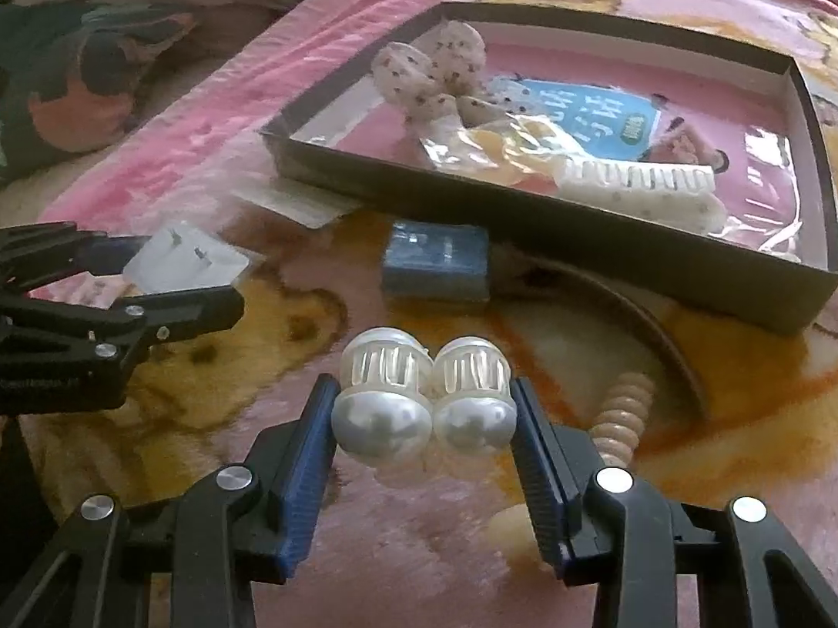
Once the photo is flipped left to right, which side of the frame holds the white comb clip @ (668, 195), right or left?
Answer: left
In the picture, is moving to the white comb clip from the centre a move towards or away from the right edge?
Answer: towards
